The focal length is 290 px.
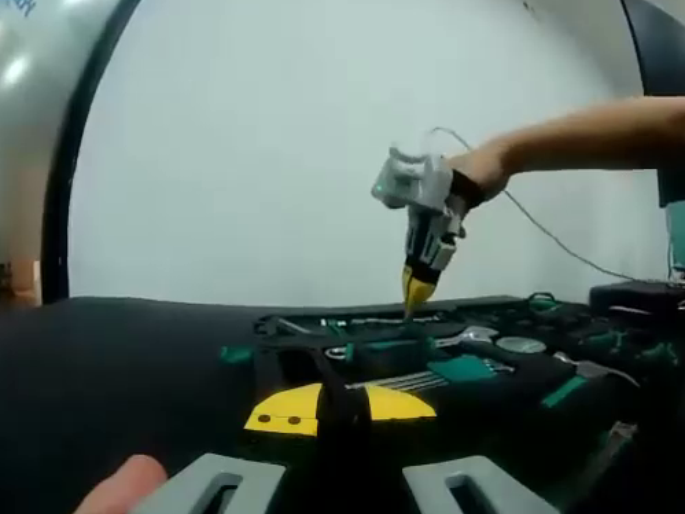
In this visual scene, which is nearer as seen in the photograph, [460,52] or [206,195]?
[206,195]

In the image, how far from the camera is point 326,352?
18.0cm

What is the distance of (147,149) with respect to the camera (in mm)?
516

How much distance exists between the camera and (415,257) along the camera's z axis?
33.5 centimetres

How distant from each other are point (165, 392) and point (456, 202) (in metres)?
0.31

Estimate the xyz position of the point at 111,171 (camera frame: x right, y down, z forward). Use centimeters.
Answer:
(-53.1, -19.5, 48.9)

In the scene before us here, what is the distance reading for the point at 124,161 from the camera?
0.50 meters

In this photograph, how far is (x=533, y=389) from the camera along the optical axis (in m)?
0.15

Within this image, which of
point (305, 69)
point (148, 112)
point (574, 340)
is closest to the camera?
point (574, 340)

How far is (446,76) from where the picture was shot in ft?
2.41

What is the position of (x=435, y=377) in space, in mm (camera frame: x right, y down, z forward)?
(68, 88, 193)

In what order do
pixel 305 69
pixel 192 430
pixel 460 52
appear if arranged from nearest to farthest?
pixel 192 430
pixel 305 69
pixel 460 52

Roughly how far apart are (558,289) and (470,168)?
3.224 feet

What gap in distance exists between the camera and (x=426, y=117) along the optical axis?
0.71m

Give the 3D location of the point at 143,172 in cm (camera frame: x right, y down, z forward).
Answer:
(-44.5, -18.6, 51.7)

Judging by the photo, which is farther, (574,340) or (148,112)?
(148,112)

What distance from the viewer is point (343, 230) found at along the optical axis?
0.66 m

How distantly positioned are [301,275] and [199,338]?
17.13 inches

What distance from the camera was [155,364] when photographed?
142mm

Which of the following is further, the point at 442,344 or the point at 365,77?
the point at 365,77

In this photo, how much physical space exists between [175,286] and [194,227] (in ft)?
0.44

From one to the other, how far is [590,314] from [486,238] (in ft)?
1.50

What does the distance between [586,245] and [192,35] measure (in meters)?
1.67
